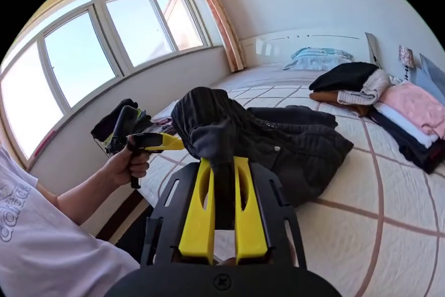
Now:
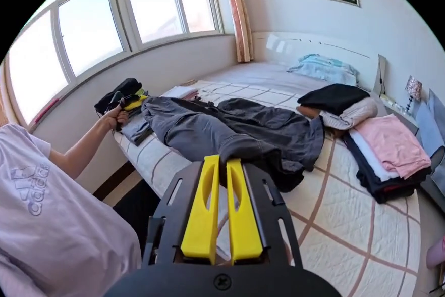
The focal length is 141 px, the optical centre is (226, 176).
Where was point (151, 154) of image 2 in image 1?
[155, 173]
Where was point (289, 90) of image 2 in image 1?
[293, 83]
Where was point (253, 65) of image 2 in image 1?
[247, 71]
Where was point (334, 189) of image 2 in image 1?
[388, 170]
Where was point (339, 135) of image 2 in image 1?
[365, 112]
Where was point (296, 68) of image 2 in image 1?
[292, 65]
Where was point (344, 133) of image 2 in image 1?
[369, 108]
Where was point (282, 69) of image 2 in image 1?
[278, 69]
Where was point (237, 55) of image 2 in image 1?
[229, 65]
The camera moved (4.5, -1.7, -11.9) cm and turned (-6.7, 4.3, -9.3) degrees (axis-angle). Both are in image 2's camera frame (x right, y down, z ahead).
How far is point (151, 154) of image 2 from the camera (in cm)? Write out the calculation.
Match in image 1: (155, 173)
Lens distortion: too large to triangulate
Depth by eye ≈ 58.2 cm
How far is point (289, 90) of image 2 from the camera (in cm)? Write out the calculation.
Match in image 1: (293, 83)
Lens distortion: too large to triangulate
Depth by eye ≈ 87.0 cm
